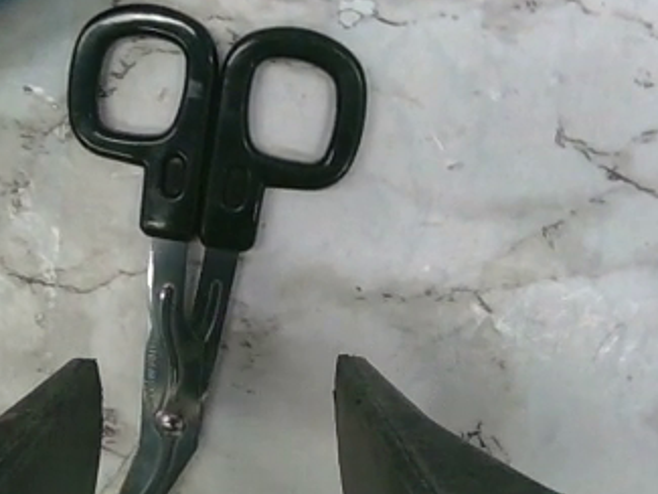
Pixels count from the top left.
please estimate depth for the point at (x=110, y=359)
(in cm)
18.2 centimeters
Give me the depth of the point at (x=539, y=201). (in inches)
6.9 inches
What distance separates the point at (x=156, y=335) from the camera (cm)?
17.9 centimeters
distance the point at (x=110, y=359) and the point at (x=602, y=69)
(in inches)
4.9 inches
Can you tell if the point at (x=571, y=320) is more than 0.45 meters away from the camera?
No
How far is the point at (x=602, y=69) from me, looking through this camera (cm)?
17.0 centimeters
